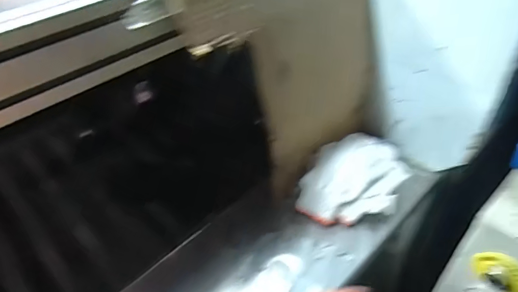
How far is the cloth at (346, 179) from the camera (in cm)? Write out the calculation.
Endpoints: (303, 175), (411, 175)
Actual size ≈ 19.1 cm
Size in pixels = 411 − 303 = 108 px
Focal length ≈ 360 px
Depth = focal length × actual size / size in pixels = 360 × 19.1 / 108 = 63.7 cm
